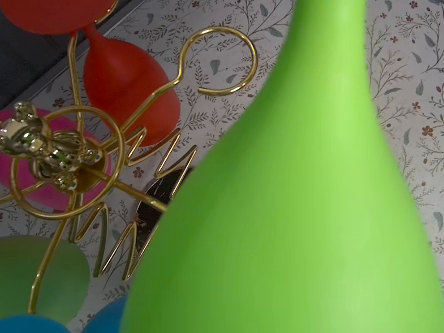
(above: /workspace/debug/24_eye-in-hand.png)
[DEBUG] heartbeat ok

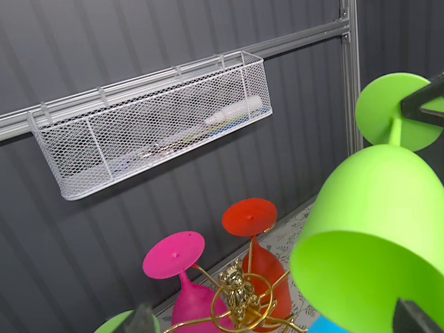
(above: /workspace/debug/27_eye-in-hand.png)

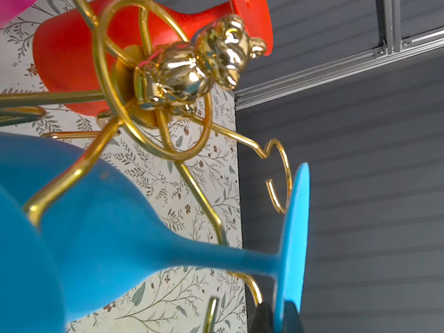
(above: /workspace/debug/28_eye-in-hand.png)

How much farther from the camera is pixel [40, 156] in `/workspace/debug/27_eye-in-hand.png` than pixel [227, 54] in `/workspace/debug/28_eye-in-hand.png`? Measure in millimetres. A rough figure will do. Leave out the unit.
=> 461
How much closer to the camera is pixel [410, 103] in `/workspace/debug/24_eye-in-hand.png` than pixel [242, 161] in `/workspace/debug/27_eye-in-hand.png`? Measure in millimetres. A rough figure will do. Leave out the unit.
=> 312
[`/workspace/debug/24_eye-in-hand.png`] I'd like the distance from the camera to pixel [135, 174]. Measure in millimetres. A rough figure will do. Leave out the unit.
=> 512
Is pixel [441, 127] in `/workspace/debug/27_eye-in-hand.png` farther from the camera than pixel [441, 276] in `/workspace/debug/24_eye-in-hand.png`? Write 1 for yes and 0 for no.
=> 0
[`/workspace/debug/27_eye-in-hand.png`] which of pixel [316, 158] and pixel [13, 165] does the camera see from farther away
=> pixel [316, 158]
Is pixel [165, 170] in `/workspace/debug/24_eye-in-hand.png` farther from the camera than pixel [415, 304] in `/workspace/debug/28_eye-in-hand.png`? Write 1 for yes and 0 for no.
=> 0
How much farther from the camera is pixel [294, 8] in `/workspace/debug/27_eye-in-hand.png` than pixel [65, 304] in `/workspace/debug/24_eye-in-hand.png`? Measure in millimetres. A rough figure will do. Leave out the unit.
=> 423
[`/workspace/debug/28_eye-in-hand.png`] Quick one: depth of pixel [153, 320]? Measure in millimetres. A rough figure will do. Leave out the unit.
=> 494
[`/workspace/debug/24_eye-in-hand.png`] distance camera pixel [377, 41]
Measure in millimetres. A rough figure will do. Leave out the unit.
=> 511
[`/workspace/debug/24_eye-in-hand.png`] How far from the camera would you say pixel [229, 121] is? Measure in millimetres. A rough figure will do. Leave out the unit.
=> 513
